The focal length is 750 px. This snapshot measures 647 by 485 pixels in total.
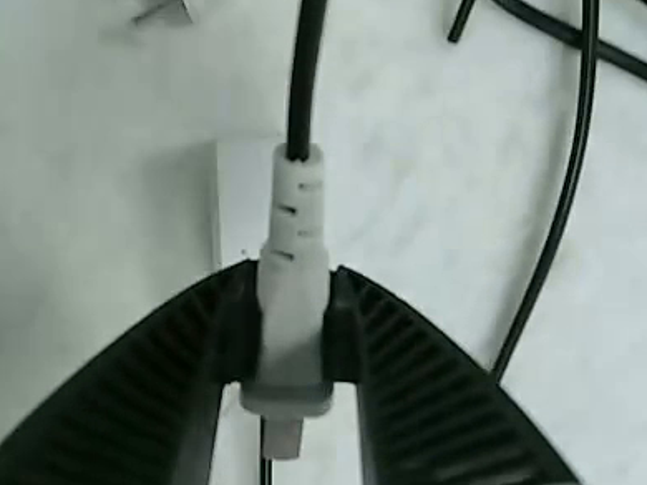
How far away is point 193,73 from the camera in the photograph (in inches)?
8.30

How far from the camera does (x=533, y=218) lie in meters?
0.21

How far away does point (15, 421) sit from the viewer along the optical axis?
0.682ft

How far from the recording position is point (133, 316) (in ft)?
0.69

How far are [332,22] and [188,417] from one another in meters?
0.14

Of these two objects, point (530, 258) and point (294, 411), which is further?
point (530, 258)

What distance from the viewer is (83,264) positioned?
209 mm

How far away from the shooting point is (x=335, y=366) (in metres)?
0.12

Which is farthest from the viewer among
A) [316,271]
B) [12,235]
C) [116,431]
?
[12,235]

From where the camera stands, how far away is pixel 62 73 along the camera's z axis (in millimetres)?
210

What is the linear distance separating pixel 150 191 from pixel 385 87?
0.07 metres

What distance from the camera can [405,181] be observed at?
21.3 cm

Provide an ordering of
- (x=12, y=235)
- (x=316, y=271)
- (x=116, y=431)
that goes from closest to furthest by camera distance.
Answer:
(x=116, y=431) → (x=316, y=271) → (x=12, y=235)

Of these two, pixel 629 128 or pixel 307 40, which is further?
pixel 629 128

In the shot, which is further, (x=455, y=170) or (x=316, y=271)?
(x=455, y=170)

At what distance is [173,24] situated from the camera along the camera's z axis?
211 mm

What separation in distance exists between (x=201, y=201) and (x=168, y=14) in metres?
0.06

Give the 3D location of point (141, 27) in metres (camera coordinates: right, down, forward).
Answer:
(-0.052, -0.061, 0.211)

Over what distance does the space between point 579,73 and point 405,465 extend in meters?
0.15

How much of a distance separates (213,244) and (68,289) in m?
0.04

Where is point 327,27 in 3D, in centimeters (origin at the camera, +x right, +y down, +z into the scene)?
(0.1, -6.2, 21.2)

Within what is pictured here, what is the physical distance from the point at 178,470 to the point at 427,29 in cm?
15.9

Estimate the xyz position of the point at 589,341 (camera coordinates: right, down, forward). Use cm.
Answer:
(7.5, 2.8, 21.3)
